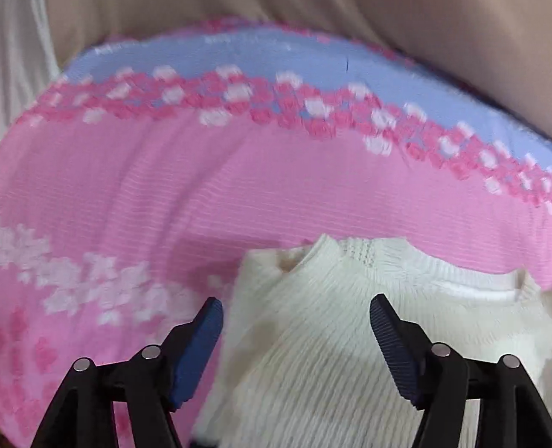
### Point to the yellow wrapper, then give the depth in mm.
no yellow wrapper in this image

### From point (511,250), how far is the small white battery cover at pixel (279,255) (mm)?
not visible

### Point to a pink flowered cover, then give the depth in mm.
(125,191), 223 mm

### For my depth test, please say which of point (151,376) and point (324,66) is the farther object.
point (324,66)

